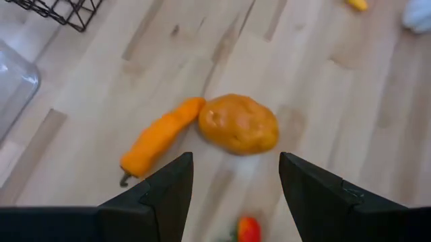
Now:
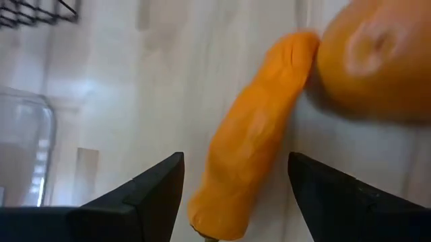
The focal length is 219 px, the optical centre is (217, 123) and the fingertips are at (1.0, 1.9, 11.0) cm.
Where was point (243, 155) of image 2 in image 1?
[157, 141]
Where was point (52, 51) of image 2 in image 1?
[54, 40]
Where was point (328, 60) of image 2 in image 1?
[202, 115]
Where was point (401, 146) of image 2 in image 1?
[220, 159]
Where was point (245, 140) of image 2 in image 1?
[159, 136]
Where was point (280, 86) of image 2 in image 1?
[181, 118]
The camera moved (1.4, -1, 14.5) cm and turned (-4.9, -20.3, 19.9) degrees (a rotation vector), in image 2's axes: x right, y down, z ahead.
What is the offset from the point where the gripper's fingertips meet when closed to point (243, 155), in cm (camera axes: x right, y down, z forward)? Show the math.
In image 1: (157, 141)
Lens distortion: small
Corrected for the turn = (157, 141) rotated by (4.9, 20.3, -19.9) degrees = (241, 128)
Disparity in y = 128 - 155 = -27 px
Pixels from centre = 128 - 123 = 5 px
Depth = (focal length * move down - pixels from centre * move ahead) / disparity = (219 * (-1) - 5 * 14.5) / (-27) = (-219 - 72.5) / (-27) = -291.5 / (-27) = 10.8 cm
Right of the camera = (x - centre x) * depth / focal length = (243 - 217) * 10.8 / 219 = 1.3 cm
Down from the camera = (y - centre y) * depth / focal length = (155 - 123) * 10.8 / 219 = 1.6 cm
From the fingertips = (right, down, depth) - fingertips = (1.3, 1.6, 10.8) - (1.0, 1.9, 11.0) = (0.3, -0.3, -0.2) cm
Would the fingertips close on that exact spot? yes
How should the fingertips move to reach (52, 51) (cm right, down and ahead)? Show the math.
In image 1: (54, 40)
Lens distortion: small
Corrected for the turn = (54, 40) rotated by (4.9, 20.3, -19.9) degrees = (132, 75)
Disparity in x = 132 - 52 = 80 px
Pixels from centre = 132 - 217 = -85 px
Depth = (focal length * move right - pixels from centre * move ahead) / disparity = (219 * 1.4 - (-85) * 14.5) / 80 = (306.6 - (-1232.5)) / 80 = 1539.1 / 80 = 19.2 cm
Right of the camera ~ -14.7 cm
Down from the camera ~ -6.4 cm
From the fingertips = (right, down, depth) - fingertips = (-14.7, -6.4, 19.2) - (1.0, 1.9, 11.0) = (-15.7, -8.3, 8.2) cm
Would the fingertips close on that exact spot? no
